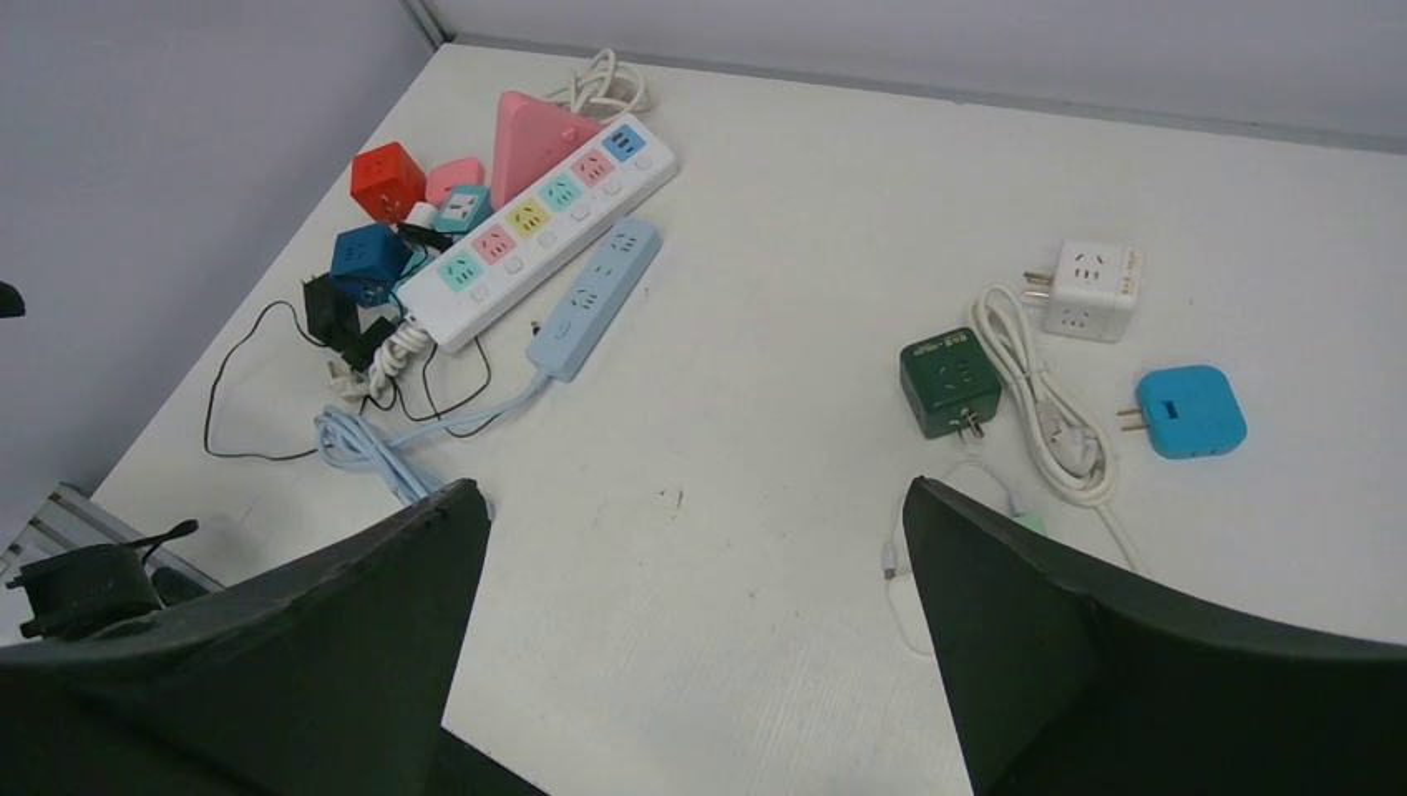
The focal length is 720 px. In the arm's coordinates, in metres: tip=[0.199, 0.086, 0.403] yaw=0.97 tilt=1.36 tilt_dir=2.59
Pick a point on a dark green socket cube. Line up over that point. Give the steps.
Dark green socket cube: at (949, 380)
Going straight down, the gripper lands at: (847, 683)
Offset right in the picture ~ 0.094 m
Offset up in the picture ~ 0.194 m
Picture right, in the arm's axes = (cos(yaw), sin(yaw)) = (cos(0.97), sin(0.97)) = (0.565, 0.825)
Picture up, in the arm's axes = (-sin(yaw), cos(yaw)) = (-0.825, 0.565)
Move = offset right * picture right + offset up * picture up = 0.094 * (0.565, 0.825) + 0.194 * (-0.825, 0.565) = (-0.107, 0.187) m
Target = tip + move = (0.199, 0.086) + (-0.107, 0.187) = (0.092, 0.273) m
Distance to move = sqrt((-0.107)**2 + 0.187**2) = 0.215 m
Lined up before moving (within 0.02 m)? 0.215 >= 0.02, so no
